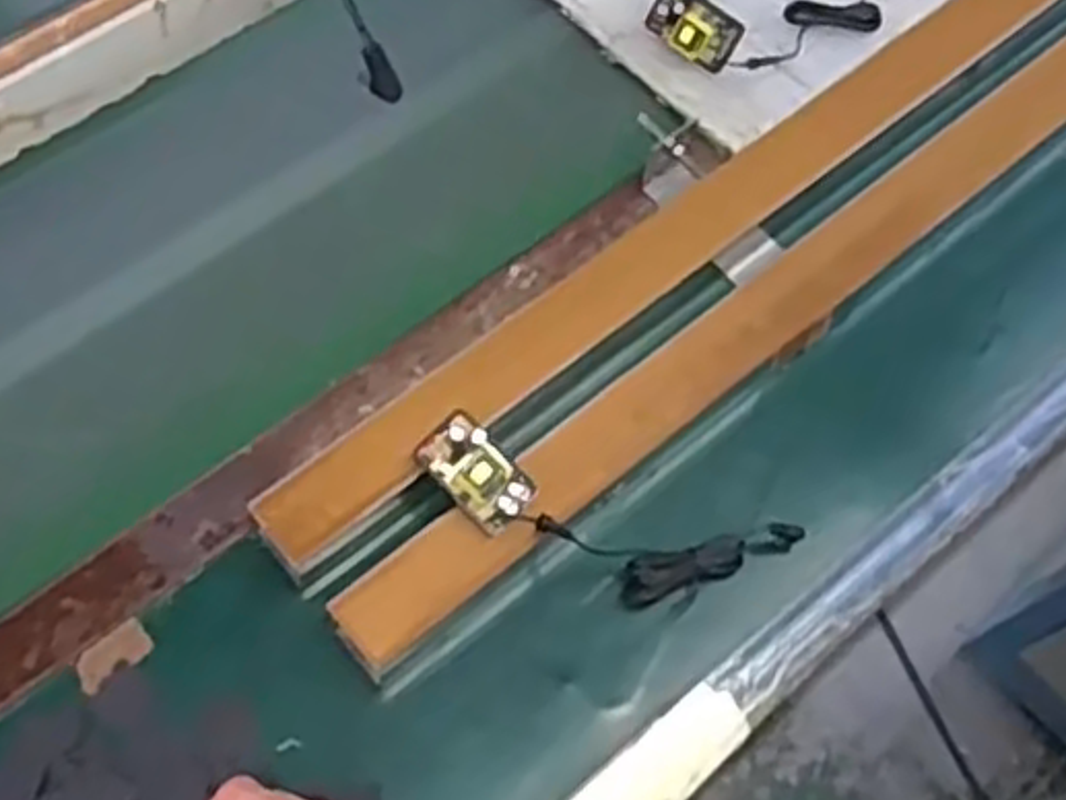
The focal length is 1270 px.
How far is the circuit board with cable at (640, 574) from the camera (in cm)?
79.2
